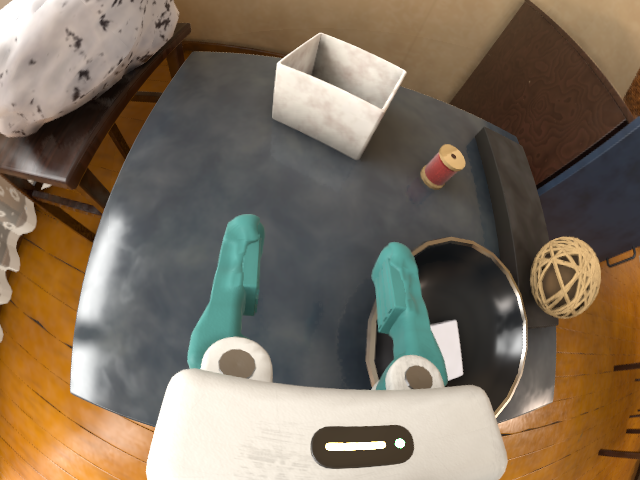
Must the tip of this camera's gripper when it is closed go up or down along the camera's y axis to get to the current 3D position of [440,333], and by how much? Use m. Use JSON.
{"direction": "down", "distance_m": 0.071}

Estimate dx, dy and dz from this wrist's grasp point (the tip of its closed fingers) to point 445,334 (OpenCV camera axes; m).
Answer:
(0.101, 0.072, 0.070)

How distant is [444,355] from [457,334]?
22 mm

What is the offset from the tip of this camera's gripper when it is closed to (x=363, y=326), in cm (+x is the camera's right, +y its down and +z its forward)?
(3.4, 6.4, 8.1)

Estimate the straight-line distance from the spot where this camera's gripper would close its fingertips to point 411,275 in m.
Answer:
0.04

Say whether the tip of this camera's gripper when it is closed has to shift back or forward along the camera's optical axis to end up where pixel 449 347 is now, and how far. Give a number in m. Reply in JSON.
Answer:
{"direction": "forward", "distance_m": 0.067}

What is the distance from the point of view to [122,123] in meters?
0.76

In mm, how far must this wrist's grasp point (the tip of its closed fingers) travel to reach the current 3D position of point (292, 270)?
90

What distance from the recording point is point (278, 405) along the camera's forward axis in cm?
4.0

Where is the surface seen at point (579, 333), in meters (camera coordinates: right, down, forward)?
(1.342, 0.484, 0.869)

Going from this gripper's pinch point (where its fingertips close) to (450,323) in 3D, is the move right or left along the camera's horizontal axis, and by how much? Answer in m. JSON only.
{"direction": "right", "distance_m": 0.107}

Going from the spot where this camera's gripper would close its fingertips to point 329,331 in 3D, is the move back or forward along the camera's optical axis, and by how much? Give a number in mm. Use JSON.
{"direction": "forward", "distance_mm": 75}

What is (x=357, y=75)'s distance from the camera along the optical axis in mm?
252

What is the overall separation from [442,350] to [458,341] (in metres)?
0.02

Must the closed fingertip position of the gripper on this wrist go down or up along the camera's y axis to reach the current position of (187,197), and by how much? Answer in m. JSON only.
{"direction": "up", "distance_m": 0.041}

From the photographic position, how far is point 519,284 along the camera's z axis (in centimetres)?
22.1

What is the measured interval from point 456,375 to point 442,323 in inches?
1.87

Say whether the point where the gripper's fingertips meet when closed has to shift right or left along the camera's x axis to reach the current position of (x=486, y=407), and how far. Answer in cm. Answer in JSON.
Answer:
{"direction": "right", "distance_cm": 3.8}

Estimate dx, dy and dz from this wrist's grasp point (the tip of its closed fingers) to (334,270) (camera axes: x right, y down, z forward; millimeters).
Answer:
(11, 20, 92)

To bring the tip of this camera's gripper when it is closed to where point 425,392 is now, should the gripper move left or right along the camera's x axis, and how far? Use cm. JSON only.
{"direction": "right", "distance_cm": 2.2}
